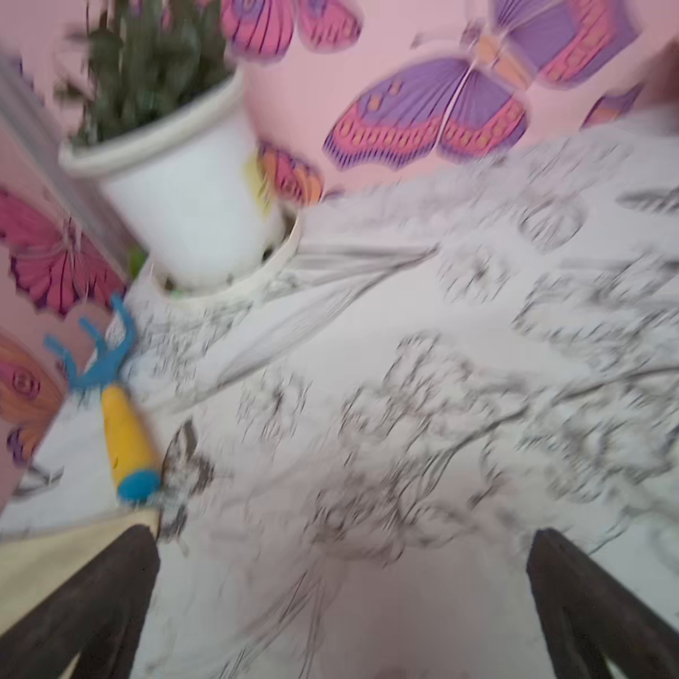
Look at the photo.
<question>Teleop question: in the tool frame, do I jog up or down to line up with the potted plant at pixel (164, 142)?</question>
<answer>up</answer>
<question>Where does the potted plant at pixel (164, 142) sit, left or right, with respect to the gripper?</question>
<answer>left</answer>
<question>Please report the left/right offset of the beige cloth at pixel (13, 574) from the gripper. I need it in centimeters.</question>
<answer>19.8 cm to the left</answer>
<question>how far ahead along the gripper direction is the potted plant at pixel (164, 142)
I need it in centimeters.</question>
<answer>23.4 cm</answer>
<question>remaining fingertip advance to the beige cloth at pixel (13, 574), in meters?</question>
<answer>0.079 m</answer>
